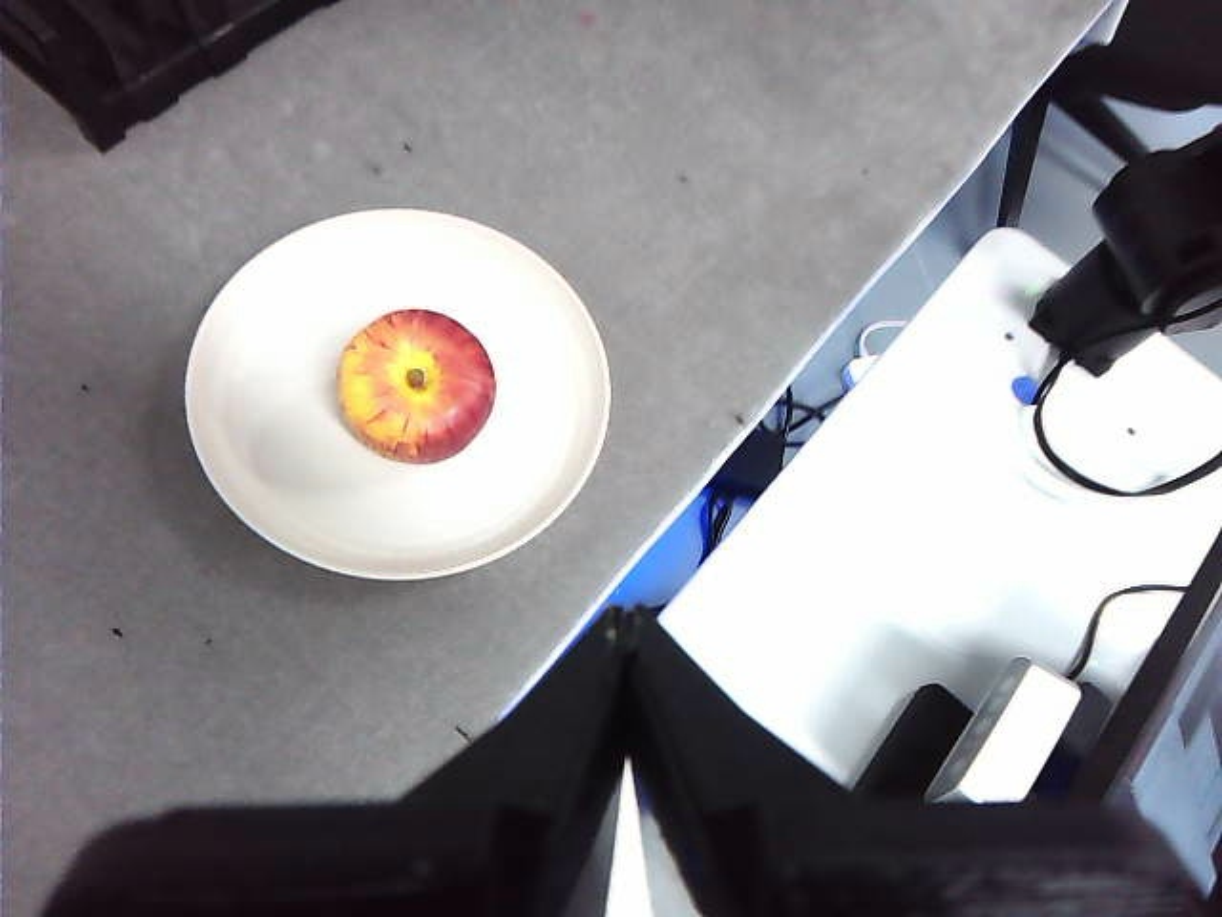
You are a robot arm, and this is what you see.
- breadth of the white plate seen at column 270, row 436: 200 mm
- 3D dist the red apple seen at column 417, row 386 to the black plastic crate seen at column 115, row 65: 247 mm
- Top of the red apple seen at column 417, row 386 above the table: 62 mm
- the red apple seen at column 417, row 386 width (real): 68 mm
